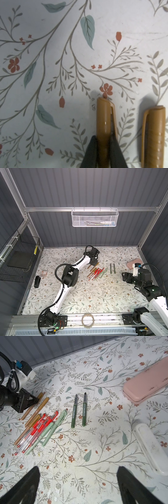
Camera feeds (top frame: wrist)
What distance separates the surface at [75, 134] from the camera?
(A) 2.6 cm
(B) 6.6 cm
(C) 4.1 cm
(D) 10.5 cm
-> D
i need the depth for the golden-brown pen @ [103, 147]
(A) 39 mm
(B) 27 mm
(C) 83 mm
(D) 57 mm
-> C
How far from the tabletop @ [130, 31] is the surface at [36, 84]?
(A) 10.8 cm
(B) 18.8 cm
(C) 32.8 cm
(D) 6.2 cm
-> A
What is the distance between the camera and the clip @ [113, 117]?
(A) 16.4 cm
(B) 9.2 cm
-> B
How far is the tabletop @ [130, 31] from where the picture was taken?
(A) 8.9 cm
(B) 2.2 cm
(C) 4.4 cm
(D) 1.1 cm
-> A
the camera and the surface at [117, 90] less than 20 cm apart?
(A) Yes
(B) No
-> A
